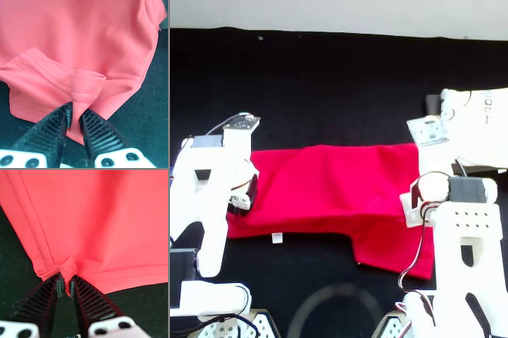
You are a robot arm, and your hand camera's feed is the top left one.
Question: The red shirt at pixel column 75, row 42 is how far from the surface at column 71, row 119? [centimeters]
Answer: Close to 9.0 cm.

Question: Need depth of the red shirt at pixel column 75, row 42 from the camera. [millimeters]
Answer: It's roughly 176 mm from the lens.

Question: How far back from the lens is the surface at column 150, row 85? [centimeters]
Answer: 20.1 cm.

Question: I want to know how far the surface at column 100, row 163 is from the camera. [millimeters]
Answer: I'd estimate 74 mm.

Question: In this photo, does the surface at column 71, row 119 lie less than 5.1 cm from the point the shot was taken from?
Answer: no

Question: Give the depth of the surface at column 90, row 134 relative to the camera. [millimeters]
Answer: Roughly 97 mm.

